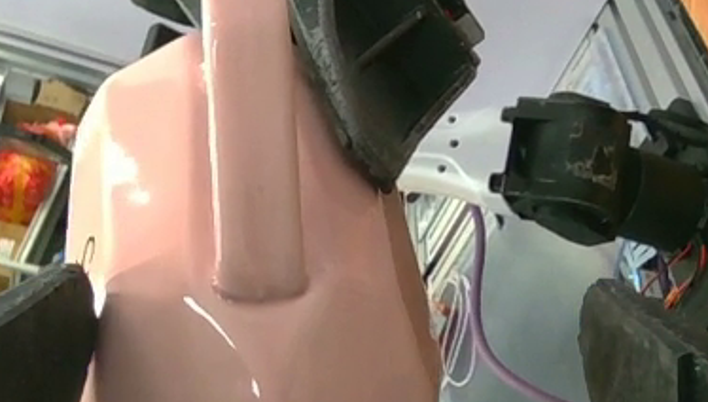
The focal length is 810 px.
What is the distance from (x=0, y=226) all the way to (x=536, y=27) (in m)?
4.53

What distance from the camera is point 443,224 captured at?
3.669 feet

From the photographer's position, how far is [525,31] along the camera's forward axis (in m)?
0.82

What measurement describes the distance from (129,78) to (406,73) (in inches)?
3.08

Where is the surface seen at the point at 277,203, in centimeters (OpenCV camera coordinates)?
(-1.3, 0.0, 13.9)

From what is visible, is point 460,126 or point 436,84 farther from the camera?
point 460,126

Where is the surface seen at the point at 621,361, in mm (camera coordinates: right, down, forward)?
(41, 24, 123)

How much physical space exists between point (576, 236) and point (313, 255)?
1.358ft

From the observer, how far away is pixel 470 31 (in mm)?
248

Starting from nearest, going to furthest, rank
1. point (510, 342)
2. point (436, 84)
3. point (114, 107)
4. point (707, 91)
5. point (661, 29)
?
1. point (114, 107)
2. point (436, 84)
3. point (707, 91)
4. point (661, 29)
5. point (510, 342)

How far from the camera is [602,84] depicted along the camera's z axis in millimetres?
757

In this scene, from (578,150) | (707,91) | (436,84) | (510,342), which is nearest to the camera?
(436,84)

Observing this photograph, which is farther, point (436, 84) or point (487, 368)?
point (487, 368)

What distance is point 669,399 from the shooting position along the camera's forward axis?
103mm

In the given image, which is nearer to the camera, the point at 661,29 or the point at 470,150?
the point at 470,150

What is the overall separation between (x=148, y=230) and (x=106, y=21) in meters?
0.74

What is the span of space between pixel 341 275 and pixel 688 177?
45.7cm

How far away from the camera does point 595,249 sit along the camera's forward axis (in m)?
0.70

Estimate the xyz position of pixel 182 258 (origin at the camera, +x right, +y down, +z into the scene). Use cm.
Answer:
(-3.0, 1.0, 14.4)

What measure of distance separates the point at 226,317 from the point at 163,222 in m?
0.03

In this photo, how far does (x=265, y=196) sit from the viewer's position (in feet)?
0.45

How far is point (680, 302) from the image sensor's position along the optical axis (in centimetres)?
54.9

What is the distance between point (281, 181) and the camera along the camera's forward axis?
14.0 cm
